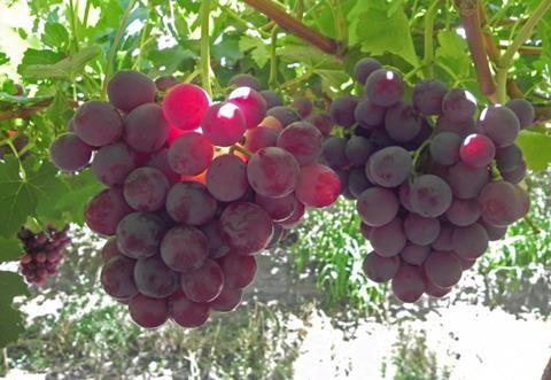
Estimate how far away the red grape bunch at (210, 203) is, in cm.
52.3
